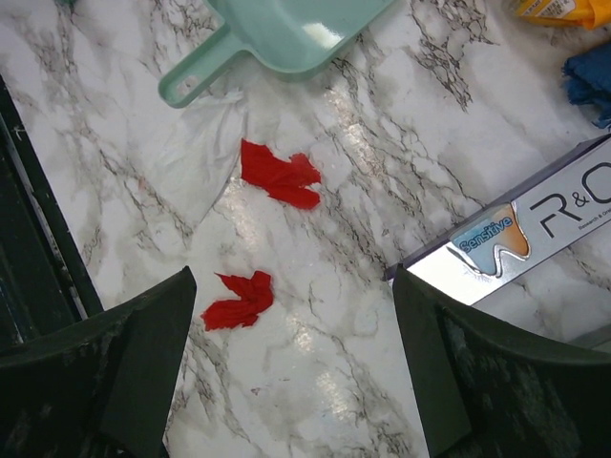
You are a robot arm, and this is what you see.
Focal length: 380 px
Please report the distance between the lens and the point at 343,296. In cm, please. Roughly is fine.
About 32cm.
Tell me how far into the scene the point at 371,245 sits, measured from the camera. In cm, please. Roughly is fine.
About 32cm.
Determine whether the point at 221,264 or the point at 473,405 is closer to the camera.
The point at 473,405.
what depth is the point at 459,191 at
In cm, please. Roughly is fine.
About 31cm.
Tell me if the point at 283,441 is beyond 80cm from the camera.
Nope.
Depth of the point at 559,330 from the viewer (cm)? Roughly is fine.
About 29cm.
